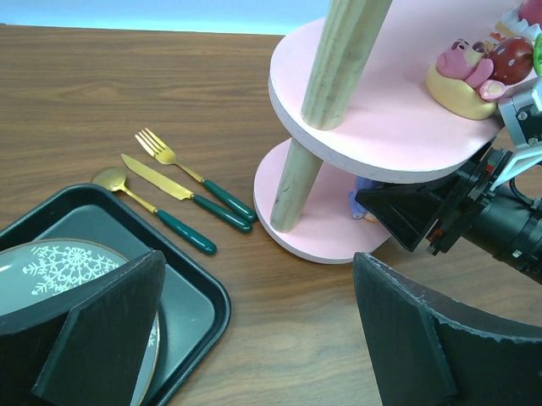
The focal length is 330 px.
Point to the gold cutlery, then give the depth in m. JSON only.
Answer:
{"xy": [174, 188], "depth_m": 0.405}

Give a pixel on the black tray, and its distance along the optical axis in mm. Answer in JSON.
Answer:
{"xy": [210, 298], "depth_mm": 342}

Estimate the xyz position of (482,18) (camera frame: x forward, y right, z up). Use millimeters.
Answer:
(338, 213, 194)

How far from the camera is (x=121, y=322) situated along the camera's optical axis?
0.343 ft

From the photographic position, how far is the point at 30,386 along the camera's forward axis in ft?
0.214

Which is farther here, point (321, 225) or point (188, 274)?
point (321, 225)

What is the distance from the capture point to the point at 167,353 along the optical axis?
0.314m

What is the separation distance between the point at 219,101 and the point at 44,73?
25.9cm

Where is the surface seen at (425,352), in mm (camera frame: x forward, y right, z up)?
(81, 37, -36)

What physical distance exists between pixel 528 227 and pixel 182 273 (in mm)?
318

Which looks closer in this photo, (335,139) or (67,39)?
(335,139)

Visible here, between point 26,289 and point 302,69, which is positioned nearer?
point 302,69

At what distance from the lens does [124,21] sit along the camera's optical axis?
22.10 inches

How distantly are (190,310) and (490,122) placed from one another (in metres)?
0.319

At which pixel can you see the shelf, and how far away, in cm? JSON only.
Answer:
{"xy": [385, 114], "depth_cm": 24.3}

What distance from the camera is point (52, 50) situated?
506 millimetres

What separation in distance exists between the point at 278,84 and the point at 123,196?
0.248 meters

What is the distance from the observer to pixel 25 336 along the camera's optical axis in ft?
0.210

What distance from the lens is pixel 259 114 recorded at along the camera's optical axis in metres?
0.494

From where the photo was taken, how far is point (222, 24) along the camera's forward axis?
58.7cm
